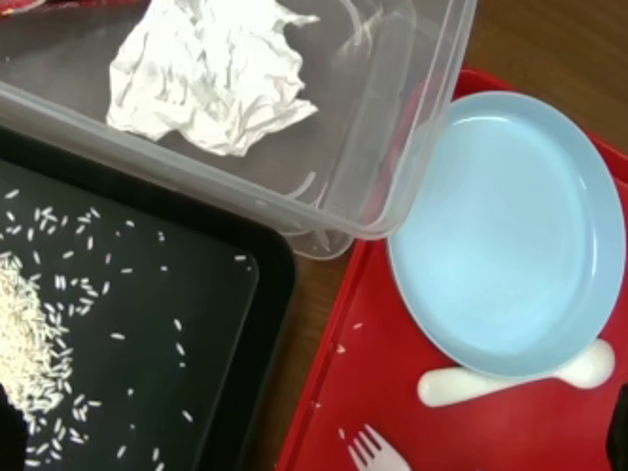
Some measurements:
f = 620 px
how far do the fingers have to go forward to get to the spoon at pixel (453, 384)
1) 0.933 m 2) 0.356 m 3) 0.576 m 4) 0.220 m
4) 0.220 m
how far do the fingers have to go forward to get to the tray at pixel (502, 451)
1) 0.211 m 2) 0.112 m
1) 0.211 m
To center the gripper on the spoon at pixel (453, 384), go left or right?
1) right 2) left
1) right
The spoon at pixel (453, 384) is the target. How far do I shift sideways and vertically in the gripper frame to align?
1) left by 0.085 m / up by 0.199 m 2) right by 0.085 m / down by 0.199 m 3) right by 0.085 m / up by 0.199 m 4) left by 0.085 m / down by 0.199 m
2) right by 0.085 m / down by 0.199 m
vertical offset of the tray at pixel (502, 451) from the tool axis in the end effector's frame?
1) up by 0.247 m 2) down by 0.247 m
2) down by 0.247 m
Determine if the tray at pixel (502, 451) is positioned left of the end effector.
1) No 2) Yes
1) No
